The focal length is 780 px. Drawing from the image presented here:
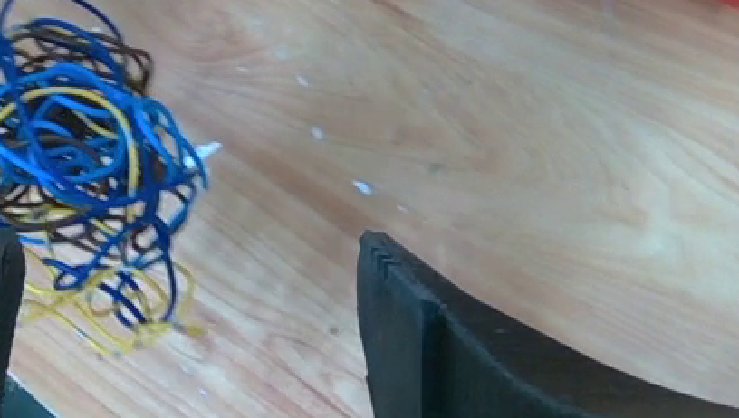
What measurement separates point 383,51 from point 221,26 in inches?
2.59

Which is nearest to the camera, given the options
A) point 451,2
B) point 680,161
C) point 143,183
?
point 143,183

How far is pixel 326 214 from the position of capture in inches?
11.05

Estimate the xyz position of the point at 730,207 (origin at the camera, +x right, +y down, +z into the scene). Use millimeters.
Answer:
(106, -1, 256)

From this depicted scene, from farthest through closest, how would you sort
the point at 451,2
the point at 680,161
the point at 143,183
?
the point at 451,2 > the point at 680,161 > the point at 143,183

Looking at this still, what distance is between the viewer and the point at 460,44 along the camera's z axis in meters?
0.278

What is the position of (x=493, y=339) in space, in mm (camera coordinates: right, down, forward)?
(14, 15, 98)

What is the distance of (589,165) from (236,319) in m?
0.131

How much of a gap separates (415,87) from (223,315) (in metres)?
0.107

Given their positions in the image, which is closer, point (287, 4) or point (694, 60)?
point (694, 60)

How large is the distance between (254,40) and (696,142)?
15.3 centimetres

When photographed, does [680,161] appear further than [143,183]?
Yes

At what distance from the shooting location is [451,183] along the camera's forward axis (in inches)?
10.75

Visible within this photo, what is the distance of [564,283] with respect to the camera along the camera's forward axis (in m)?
0.263

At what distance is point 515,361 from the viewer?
0.297 feet

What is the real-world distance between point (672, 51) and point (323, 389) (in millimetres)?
158

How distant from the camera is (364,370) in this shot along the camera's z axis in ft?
0.891

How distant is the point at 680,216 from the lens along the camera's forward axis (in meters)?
0.258

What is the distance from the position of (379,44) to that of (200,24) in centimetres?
7.4

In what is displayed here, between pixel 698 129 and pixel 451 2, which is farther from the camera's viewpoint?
pixel 451 2

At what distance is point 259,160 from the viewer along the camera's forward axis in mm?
289

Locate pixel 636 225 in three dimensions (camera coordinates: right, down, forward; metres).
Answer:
(0.080, 0.004, 0.260)

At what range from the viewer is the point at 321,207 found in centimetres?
28.1
